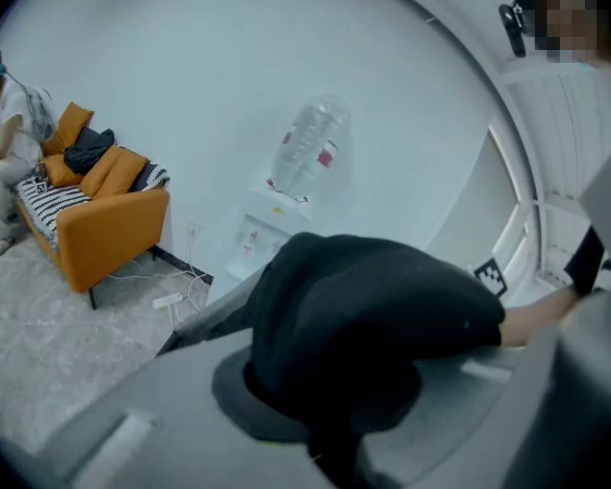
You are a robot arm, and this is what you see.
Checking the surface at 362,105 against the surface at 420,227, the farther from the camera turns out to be the surface at 420,227.
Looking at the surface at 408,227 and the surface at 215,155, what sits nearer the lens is the surface at 215,155.
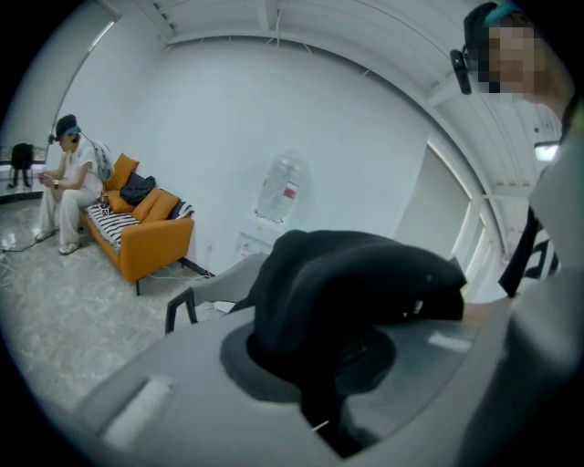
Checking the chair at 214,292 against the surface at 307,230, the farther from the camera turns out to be the surface at 307,230.
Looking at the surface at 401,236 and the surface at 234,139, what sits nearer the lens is the surface at 234,139.
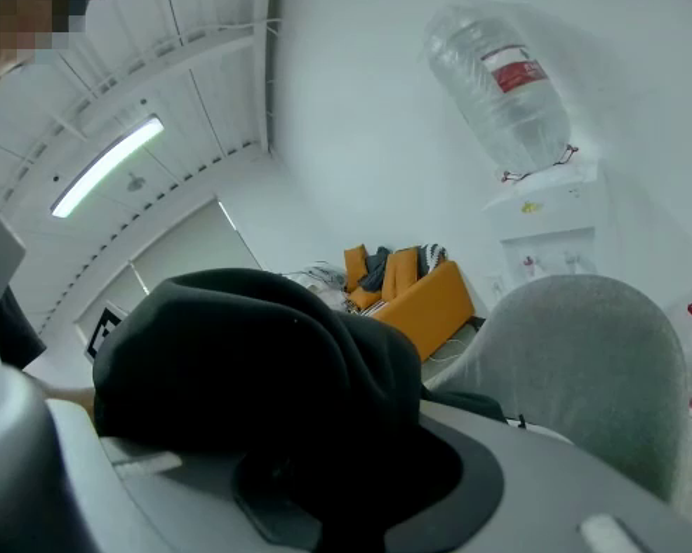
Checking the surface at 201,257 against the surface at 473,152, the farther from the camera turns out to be the surface at 201,257.
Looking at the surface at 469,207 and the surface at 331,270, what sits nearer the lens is the surface at 469,207.
